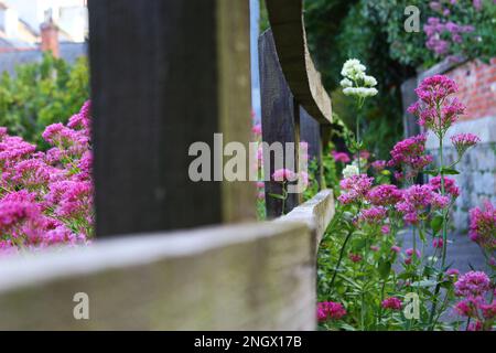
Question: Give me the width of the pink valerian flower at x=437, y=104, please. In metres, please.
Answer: 0.09

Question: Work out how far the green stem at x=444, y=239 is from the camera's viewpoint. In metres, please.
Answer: 1.76

